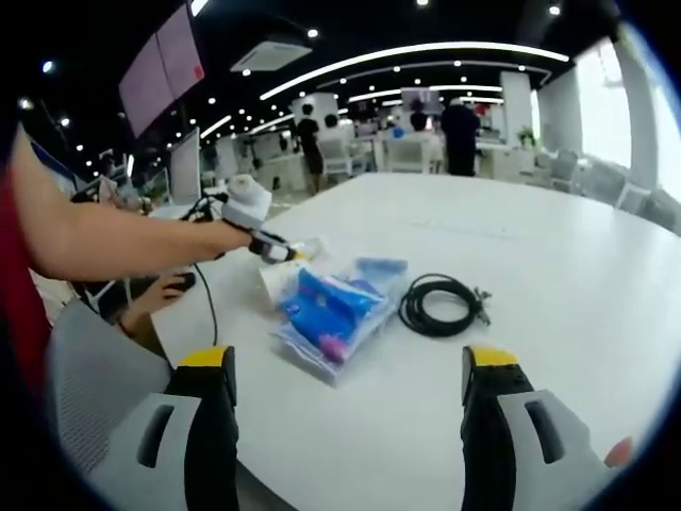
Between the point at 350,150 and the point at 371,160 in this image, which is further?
the point at 371,160

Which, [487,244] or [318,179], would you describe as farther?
[318,179]

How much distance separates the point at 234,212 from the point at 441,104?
353.3 cm

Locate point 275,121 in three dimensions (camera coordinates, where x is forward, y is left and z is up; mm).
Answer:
(4962, 1818, 3348)

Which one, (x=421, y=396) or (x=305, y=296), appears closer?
(x=421, y=396)

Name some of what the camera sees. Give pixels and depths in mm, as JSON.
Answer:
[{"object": "blue packets", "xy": [330, 309], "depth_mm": 285}]

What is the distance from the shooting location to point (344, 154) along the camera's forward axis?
9.206 feet

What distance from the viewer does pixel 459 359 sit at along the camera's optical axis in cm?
21.5

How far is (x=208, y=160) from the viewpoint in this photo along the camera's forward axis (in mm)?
4724

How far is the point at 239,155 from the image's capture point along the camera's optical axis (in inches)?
198.16

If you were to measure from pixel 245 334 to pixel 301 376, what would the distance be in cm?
12.3

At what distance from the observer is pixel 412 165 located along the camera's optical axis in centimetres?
239.3

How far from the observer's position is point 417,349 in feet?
0.79

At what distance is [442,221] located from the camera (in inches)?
20.95

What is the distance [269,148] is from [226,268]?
548.1 centimetres

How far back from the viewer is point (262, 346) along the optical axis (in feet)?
0.91

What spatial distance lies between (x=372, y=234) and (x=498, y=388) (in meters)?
0.48

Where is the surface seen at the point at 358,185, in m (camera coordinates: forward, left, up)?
(0.994, -0.058, 0.296)
